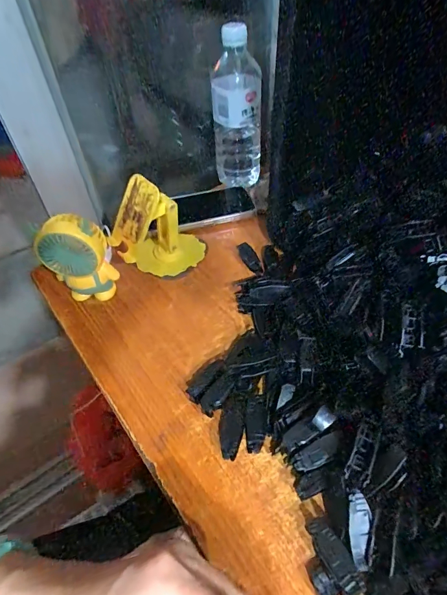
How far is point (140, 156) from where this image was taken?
0.72 meters

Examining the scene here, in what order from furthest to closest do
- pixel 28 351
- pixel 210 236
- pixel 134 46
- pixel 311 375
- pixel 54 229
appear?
pixel 28 351 > pixel 210 236 > pixel 134 46 > pixel 54 229 > pixel 311 375

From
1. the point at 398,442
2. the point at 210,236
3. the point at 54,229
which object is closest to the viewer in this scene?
the point at 398,442

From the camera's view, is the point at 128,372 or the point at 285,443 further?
the point at 128,372

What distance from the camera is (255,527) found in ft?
0.89

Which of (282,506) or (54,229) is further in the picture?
(54,229)

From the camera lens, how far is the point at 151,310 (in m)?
0.43

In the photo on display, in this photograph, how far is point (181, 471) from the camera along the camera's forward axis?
0.990 ft

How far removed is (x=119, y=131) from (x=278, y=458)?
1.988 ft

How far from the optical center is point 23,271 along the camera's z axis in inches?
54.98

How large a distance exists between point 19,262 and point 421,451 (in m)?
1.50

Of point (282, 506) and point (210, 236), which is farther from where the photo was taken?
point (210, 236)

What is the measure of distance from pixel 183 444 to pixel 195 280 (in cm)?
20.8

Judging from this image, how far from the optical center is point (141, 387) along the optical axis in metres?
0.36

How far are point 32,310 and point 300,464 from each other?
4.097ft

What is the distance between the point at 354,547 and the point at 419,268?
0.23 meters

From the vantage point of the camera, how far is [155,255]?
493 mm

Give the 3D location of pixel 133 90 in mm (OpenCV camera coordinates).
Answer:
(-133, -307, 544)

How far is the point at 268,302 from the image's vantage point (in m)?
0.40

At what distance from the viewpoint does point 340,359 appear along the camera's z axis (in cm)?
31.6

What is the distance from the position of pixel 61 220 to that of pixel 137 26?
8.23 inches

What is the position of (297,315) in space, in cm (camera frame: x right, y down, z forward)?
(7.5, 1.9, 36.8)

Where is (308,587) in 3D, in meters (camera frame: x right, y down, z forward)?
(0.059, 0.202, 0.246)
